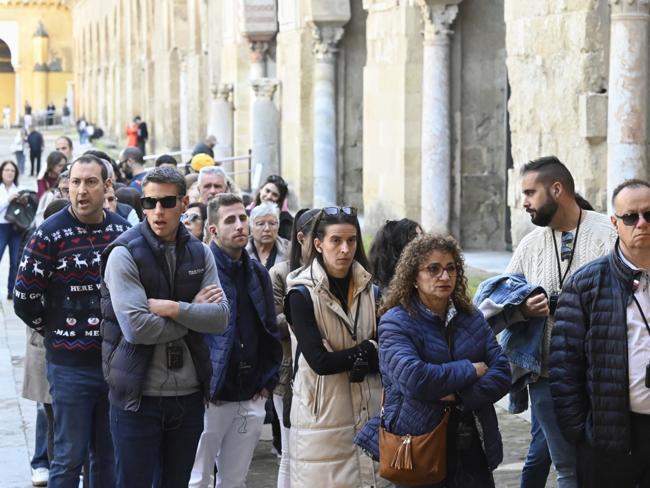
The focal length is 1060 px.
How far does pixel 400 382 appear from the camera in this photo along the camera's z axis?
3993 mm

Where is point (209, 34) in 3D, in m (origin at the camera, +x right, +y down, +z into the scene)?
(-2.68, -4.84, 24.66)

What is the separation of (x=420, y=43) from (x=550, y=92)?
3782 millimetres

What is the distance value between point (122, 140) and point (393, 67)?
31.3m

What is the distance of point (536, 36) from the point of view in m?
9.09

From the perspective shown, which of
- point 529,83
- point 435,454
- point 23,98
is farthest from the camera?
point 23,98

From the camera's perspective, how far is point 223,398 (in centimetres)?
488

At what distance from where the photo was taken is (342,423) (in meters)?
4.49

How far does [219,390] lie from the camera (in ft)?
15.9

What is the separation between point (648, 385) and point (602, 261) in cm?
50

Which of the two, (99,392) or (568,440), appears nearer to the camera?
(568,440)

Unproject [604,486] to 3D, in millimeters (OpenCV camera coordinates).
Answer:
(1057, 914, 3993)

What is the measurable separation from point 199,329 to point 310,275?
1.79 ft

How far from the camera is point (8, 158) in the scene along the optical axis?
39.9 metres

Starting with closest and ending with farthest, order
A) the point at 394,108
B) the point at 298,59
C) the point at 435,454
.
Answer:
the point at 435,454, the point at 394,108, the point at 298,59

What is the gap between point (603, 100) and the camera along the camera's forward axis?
8.42 meters

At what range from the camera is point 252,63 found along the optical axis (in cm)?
1875

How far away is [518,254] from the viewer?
4.73m

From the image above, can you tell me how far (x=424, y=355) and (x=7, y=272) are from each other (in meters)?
12.6

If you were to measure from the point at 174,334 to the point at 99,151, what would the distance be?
339 cm

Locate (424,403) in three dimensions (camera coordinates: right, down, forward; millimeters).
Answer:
(376, 604, 4024)

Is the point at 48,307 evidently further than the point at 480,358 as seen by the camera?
Yes

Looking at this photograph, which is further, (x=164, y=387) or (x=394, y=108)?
(x=394, y=108)
